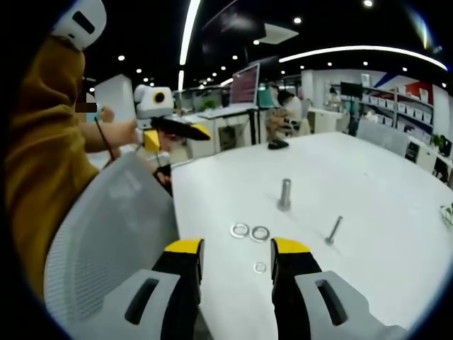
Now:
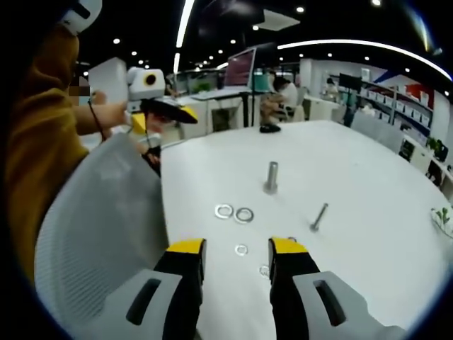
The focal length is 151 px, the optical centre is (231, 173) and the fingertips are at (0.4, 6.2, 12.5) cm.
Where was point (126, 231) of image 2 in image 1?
[139, 250]
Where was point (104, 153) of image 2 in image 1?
[115, 171]
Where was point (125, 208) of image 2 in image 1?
[138, 228]
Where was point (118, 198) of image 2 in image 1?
[130, 218]
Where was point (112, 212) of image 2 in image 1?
[125, 231]
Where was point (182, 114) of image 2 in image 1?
[194, 131]
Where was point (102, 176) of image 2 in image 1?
[112, 194]
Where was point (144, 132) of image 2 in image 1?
[158, 149]
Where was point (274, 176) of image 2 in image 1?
[287, 193]
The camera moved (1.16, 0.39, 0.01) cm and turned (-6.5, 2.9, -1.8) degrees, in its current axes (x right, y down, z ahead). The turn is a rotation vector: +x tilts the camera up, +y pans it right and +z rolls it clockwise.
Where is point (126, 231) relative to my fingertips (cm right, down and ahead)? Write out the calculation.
Match in image 1: (139, 250)
Lens distortion: too large to triangulate
Depth by eye: about 17.6 cm
Right of the camera: about -16.1 cm
Down from the camera: about 8.9 cm
From the fingertips = (right, down, depth) - fingertips = (-16.1, 8.9, 17.6) - (0.4, 6.2, 12.5) = (-16.5, 2.7, 5.1) cm
Would the fingertips close on that exact spot? no
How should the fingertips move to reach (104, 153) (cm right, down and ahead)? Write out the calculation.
Match in image 1: (115, 171)
Lens distortion: too large to triangulate
Depth by eye: about 19.0 cm
Right of the camera: about -22.1 cm
Down from the camera: about -3.5 cm
From the fingertips = (right, down, depth) - fingertips = (-22.1, -3.5, 19.0) - (0.4, 6.2, 12.5) = (-22.5, -9.7, 6.5) cm
Would the fingertips close on that exact spot? no
